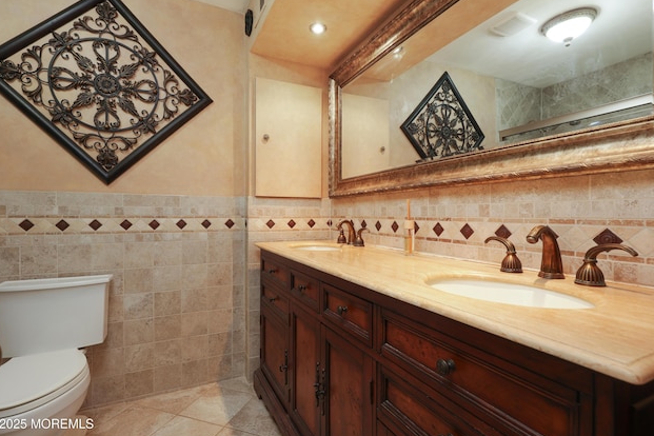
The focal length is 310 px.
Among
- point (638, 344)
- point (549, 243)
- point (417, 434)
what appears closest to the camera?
point (638, 344)

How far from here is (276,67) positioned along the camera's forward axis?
2.19 meters

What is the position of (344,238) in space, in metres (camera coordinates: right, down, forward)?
(0.12, 0.14, 2.10)

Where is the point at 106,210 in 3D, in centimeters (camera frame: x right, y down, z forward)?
(-133, -5, 189)

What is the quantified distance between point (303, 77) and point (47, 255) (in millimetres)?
1942

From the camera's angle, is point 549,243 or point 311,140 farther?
point 311,140

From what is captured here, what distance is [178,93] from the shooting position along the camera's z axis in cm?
206

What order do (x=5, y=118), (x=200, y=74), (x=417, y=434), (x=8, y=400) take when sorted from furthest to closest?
(x=200, y=74)
(x=5, y=118)
(x=8, y=400)
(x=417, y=434)

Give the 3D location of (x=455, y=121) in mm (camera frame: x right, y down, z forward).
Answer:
(560, -419, 1371)

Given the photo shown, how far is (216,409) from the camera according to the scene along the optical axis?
1.87m

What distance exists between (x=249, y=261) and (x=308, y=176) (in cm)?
74

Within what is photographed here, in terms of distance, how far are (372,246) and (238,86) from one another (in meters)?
1.47

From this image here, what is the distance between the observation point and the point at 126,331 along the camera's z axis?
1.94 m

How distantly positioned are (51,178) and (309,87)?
1.69 m

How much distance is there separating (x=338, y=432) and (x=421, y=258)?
2.50 ft

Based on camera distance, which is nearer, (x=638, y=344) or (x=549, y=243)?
(x=638, y=344)

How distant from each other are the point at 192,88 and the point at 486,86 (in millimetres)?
1781

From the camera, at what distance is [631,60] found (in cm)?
88

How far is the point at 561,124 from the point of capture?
3.28ft

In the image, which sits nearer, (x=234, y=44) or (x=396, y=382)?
(x=396, y=382)

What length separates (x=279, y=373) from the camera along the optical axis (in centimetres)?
169

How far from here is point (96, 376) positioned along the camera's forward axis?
187 centimetres

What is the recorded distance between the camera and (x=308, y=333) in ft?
4.40
